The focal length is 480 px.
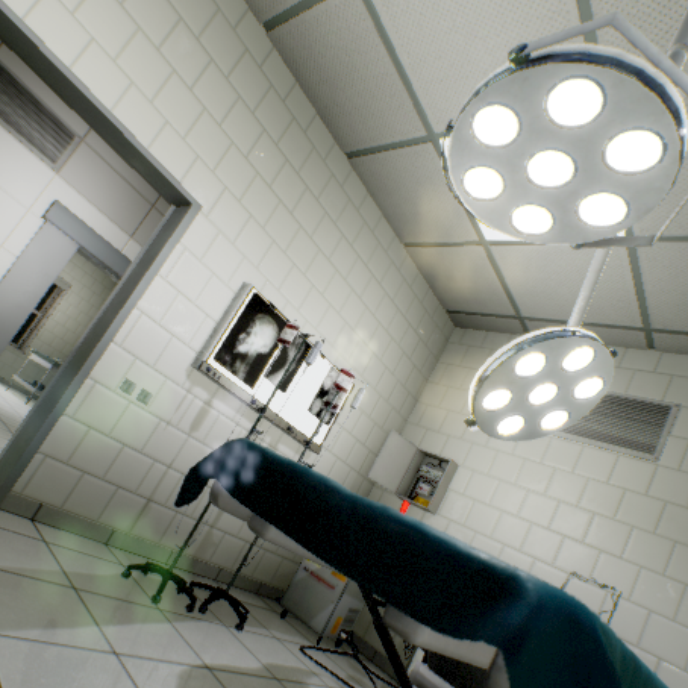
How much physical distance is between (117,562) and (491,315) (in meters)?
3.90

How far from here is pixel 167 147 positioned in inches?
115

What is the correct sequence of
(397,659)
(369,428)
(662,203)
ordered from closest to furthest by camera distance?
(397,659) → (662,203) → (369,428)

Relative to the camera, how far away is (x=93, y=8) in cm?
257

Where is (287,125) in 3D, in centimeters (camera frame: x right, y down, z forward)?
(-41, -149, 353)

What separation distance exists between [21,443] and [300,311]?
2110mm

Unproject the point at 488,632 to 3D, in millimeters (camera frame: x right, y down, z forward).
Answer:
(152, 307, 498)

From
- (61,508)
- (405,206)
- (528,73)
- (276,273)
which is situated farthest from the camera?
(405,206)

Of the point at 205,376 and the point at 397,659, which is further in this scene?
the point at 205,376

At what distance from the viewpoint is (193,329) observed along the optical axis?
10.4 ft

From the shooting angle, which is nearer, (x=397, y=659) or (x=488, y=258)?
(x=397, y=659)

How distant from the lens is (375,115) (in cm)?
347

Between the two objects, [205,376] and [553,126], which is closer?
[553,126]

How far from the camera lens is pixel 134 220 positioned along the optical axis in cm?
593

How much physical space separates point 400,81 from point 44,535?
3.34m

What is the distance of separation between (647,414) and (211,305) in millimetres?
3388

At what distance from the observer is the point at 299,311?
3.82 metres

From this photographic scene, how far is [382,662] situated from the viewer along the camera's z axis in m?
3.75

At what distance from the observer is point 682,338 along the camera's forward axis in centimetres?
392

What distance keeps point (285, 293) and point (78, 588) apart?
7.79 feet

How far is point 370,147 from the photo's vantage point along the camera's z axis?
377 cm

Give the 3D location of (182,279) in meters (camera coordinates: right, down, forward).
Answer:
(-1.04, -0.40, 3.08)

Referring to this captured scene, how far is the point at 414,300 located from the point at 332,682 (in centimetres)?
332
